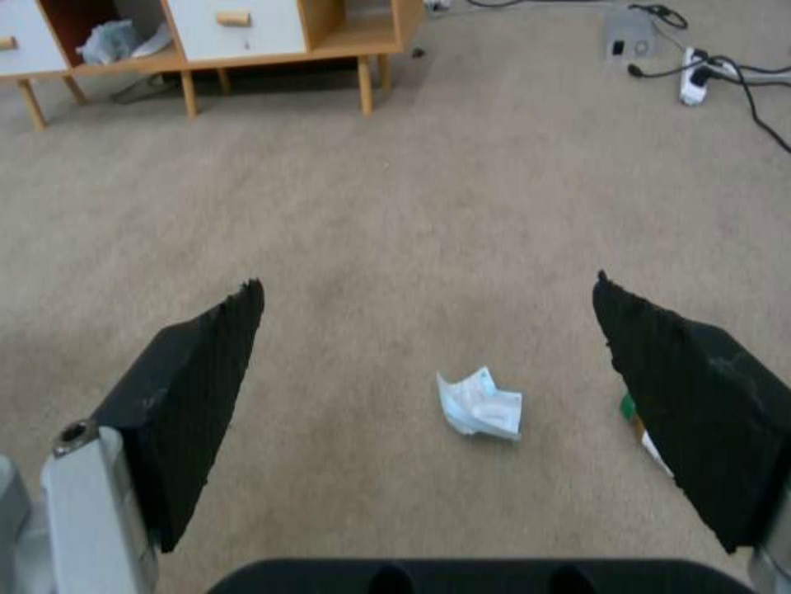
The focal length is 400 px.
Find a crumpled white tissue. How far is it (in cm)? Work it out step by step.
Pixel: (480, 404)
Edge pixels: (438, 399), (523, 406)
Apparent span = √((523 - 438)² + (406 - 399)²) = 85 px
Physical span ≈ 11.7 cm
Distance from the camera = focal length · physical span / apparent span = 400 · 11.7 / 85 = 55.1 cm
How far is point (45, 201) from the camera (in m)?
1.256
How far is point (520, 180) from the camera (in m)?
0.939
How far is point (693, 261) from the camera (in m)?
0.703
